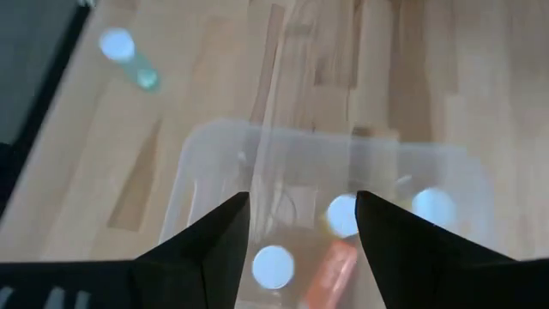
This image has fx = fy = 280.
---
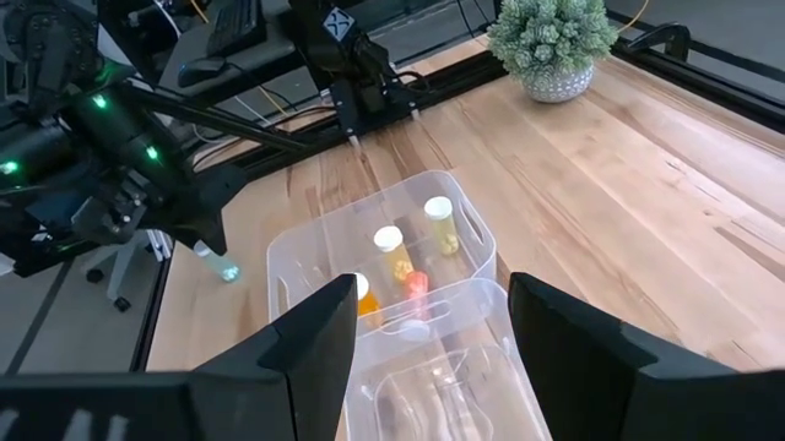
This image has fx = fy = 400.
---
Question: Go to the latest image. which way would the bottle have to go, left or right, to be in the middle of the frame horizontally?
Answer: Right

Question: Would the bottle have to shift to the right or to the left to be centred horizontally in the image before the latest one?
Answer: Right

